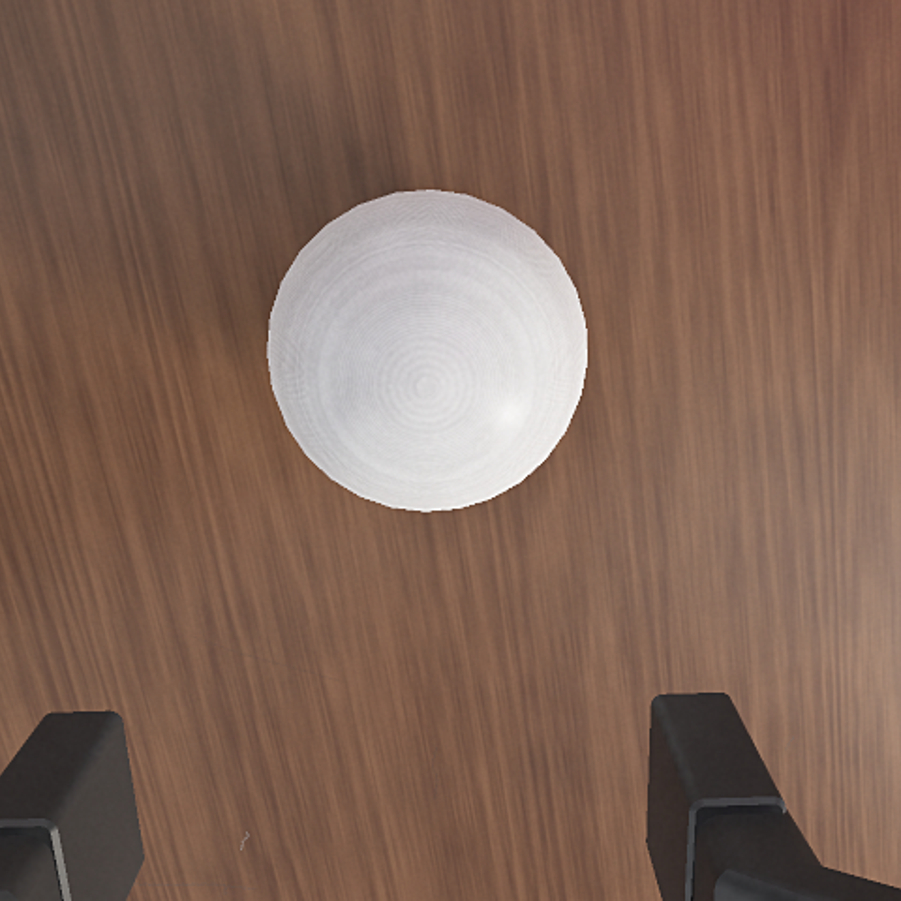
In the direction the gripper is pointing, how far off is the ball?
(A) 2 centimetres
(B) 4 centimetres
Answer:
(B)
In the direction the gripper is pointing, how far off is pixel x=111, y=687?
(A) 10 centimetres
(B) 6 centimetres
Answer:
(A)
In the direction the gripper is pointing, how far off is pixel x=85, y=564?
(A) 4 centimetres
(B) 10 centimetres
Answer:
(B)
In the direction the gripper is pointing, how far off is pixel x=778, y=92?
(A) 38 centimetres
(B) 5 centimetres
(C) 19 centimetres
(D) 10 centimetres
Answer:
(D)
